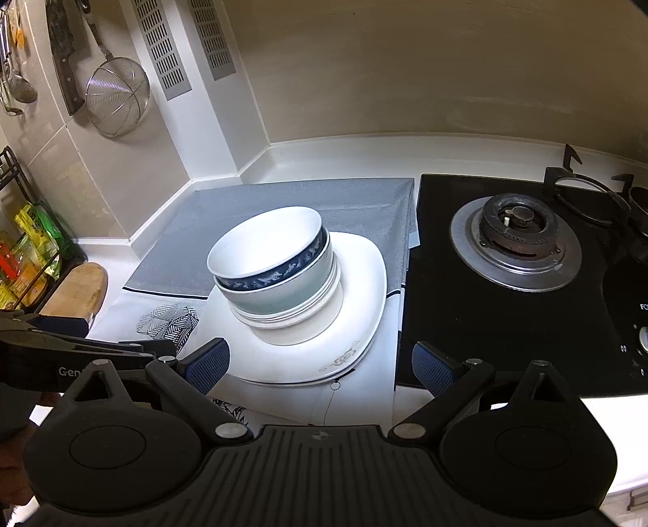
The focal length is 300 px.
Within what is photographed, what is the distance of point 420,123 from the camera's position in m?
0.56

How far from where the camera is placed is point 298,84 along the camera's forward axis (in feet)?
1.85

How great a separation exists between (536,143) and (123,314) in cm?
87.6

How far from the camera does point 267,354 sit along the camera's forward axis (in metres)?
0.31

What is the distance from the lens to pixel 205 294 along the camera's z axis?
16.79 inches

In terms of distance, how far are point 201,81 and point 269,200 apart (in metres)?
0.29

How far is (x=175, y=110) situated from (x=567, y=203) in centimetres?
79.1

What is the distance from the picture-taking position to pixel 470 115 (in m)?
0.50

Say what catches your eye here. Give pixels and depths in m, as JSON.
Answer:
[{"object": "gas hob", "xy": [514, 251], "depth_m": 0.342}]

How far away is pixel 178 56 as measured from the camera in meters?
0.43

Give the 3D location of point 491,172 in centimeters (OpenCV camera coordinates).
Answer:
(33.9, -20.4, 51.1)

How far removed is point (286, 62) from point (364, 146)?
10.13 inches

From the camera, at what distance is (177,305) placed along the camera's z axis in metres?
0.42

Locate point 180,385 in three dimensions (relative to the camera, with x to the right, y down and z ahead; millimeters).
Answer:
(-38, 30, 71)

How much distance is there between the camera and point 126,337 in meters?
0.40

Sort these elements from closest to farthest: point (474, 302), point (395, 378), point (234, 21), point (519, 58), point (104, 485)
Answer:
point (104, 485)
point (395, 378)
point (474, 302)
point (519, 58)
point (234, 21)

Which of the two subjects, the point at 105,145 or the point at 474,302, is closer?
the point at 474,302

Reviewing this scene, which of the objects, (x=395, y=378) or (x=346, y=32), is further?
(x=346, y=32)
